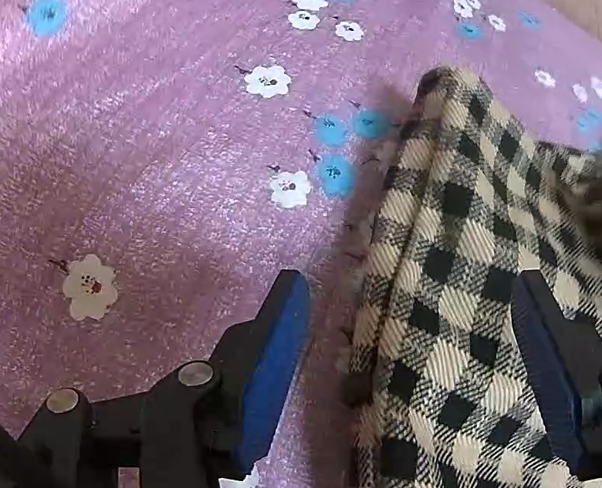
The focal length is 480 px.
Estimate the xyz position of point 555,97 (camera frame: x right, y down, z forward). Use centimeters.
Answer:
(19.8, -11.2, 32.1)

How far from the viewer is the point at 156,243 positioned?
0.186 m

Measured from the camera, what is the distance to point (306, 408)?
0.589 ft

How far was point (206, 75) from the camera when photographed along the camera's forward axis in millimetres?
222

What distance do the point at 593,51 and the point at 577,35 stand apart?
0.024 metres

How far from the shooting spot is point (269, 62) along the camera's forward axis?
0.239 m

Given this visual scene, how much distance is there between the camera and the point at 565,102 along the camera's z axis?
0.323 m

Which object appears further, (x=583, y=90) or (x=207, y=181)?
(x=583, y=90)

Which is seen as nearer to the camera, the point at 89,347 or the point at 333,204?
the point at 89,347

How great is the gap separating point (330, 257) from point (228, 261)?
0.046 metres

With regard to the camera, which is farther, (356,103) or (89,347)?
(356,103)

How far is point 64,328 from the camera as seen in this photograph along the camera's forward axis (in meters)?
0.161

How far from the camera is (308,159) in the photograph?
225 millimetres

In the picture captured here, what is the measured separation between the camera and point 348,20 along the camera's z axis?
0.272m

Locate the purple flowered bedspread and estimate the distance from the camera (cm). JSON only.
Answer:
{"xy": [92, 138], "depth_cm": 19.0}

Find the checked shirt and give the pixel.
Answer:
(462, 338)

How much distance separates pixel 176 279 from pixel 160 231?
0.021 m

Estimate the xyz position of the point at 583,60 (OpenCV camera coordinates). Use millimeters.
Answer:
(268, -172, 371)

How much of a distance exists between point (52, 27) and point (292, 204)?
0.152m
